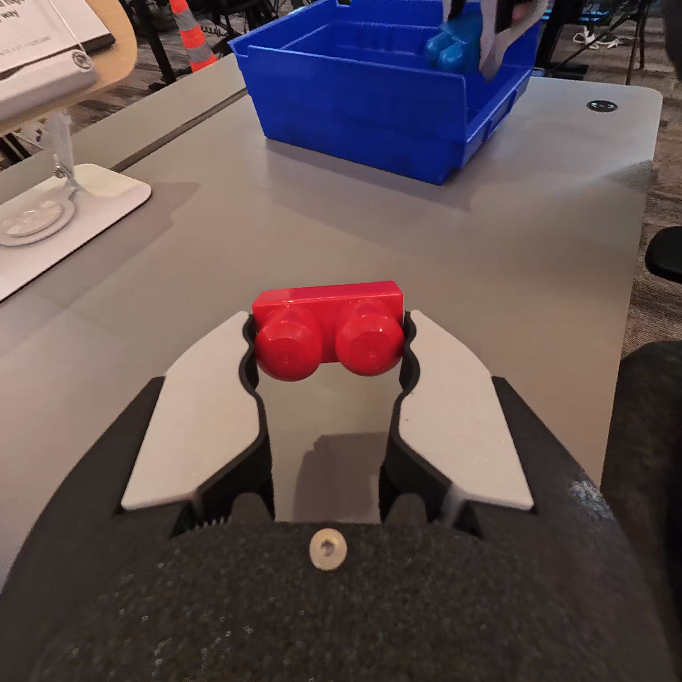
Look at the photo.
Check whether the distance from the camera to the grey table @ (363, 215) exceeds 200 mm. yes
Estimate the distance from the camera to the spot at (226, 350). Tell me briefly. 98 mm or so.
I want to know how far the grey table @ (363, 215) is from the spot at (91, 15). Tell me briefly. Looks like 290 mm.
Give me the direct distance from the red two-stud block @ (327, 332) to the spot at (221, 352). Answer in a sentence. It comes to 45 mm.
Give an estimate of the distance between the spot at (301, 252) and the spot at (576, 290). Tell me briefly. 237 mm or so.
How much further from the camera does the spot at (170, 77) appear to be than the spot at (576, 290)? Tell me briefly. 1961 mm behind.
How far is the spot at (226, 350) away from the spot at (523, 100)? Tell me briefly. Roughly 559 mm.
